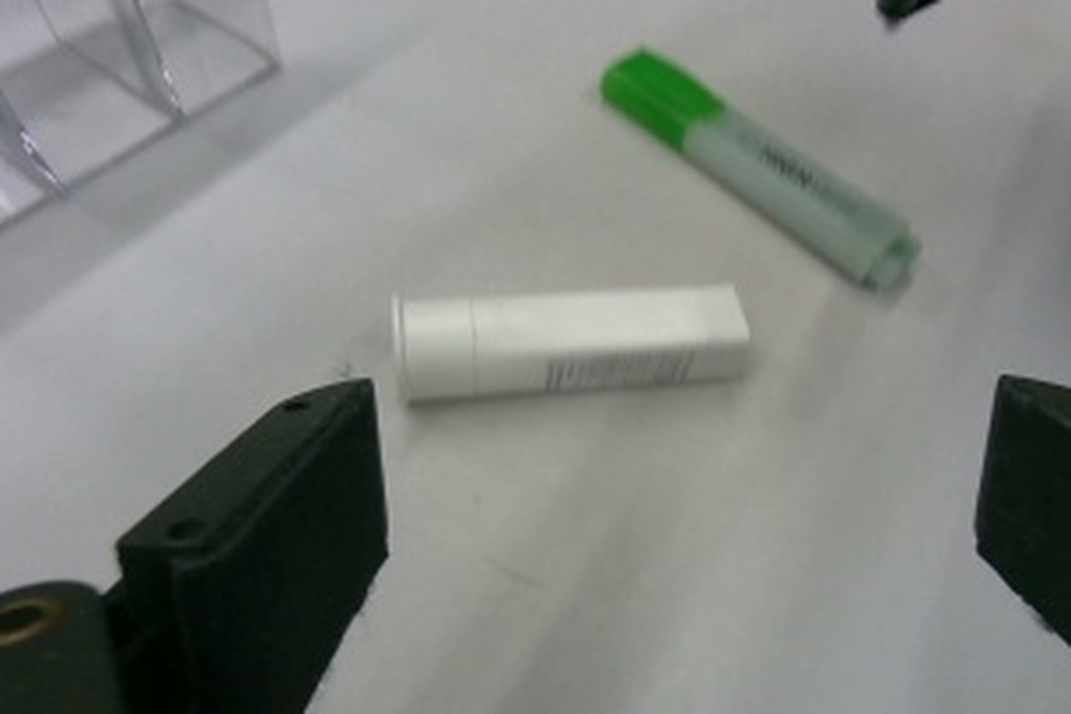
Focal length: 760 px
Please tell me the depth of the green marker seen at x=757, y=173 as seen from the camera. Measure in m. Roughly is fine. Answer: 0.24 m
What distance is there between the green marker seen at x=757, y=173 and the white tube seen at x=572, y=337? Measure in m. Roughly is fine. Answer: 0.10 m
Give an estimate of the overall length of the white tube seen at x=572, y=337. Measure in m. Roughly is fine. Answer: 0.09 m
